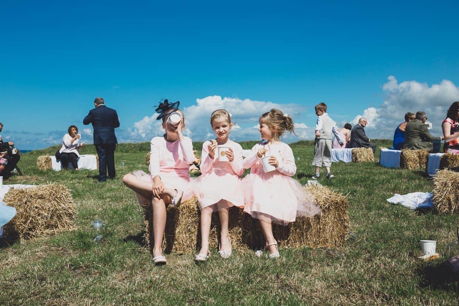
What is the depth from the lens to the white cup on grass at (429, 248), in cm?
347.9
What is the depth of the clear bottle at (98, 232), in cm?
442.2
